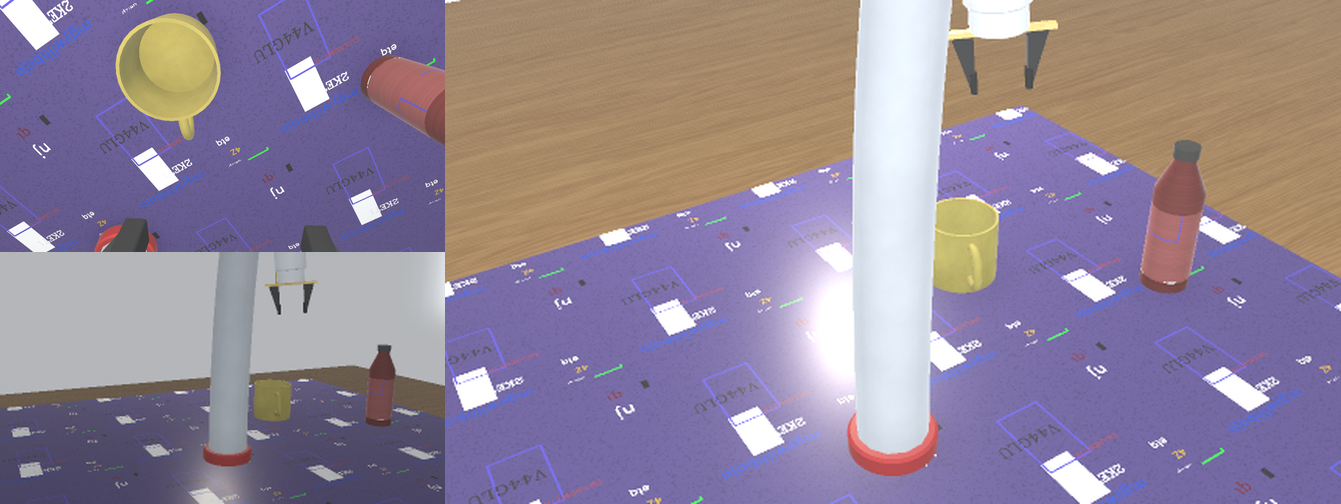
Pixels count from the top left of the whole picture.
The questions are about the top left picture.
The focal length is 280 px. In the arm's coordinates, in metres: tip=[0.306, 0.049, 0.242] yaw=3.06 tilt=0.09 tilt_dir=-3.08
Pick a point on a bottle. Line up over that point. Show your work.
Bottle: at (408, 93)
Where the gripper would land: (211, 68)
Gap right in the image ≈ 0.185 m
Gap up in the image ≈ -0.005 m
Image right, in the arm's axes = (cos(yaw), sin(yaw)) = (cos(3.06), sin(3.06)) = (-0.997, 0.082)
Image up, in the arm's axes = (-sin(yaw), cos(yaw)) = (-0.082, -0.997)
Move = gap right · image right + gap up · image up = 0.185 · (-0.997, 0.082) + (-0.005) · (-0.082, -0.997) = (-0.184, 0.020) m
Target = tip + move = (0.306, 0.049) + (-0.184, 0.020) = (0.122, 0.069) m
Distance to move = √((-0.184)² + 0.020²) = 0.185 m
Lined up to begin with (within 0.02 m)? 0.185 ≥ 0.02, so no
